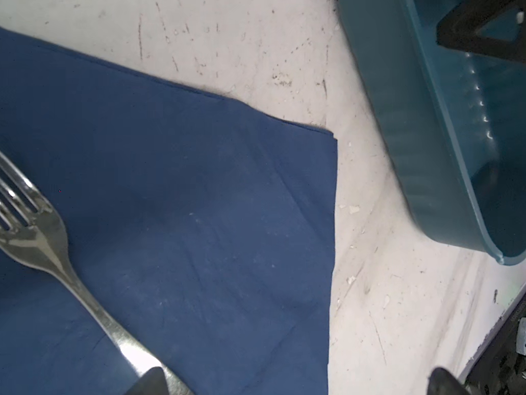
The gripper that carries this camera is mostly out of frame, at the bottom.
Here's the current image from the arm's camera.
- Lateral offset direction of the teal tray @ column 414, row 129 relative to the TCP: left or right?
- Right, no doubt.
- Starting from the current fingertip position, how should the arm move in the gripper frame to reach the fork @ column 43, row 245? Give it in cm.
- To get to the fork: 11.1 cm left, 0.1 cm up and 6.4 cm forward.
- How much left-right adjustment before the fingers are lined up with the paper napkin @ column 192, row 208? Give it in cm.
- From here, 5.7 cm left.
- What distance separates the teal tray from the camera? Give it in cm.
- Around 23.0 cm.
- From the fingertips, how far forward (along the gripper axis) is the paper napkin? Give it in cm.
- 10.1 cm in the pointing direction.
